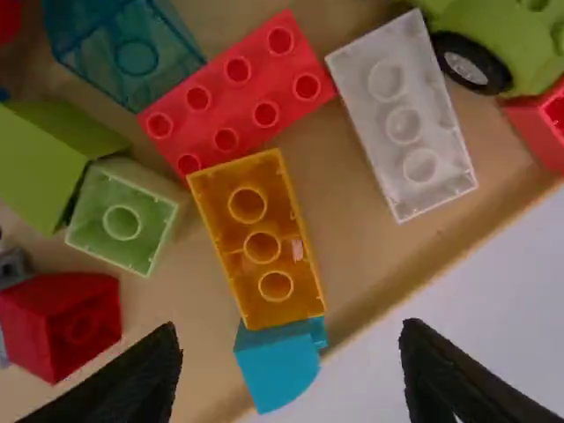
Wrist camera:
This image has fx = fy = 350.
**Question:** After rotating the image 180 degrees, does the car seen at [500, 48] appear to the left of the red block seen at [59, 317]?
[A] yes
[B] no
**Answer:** [A] yes

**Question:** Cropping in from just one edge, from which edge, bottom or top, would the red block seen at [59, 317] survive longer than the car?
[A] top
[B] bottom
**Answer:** [A] top

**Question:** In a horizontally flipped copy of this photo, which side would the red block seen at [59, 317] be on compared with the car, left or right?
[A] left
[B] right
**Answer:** [B] right

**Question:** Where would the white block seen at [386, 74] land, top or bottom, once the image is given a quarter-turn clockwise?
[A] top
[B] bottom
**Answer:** [B] bottom

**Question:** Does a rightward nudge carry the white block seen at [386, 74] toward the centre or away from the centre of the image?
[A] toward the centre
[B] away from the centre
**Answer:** [B] away from the centre

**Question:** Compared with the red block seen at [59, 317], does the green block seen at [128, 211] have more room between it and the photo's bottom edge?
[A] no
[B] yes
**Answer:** [B] yes

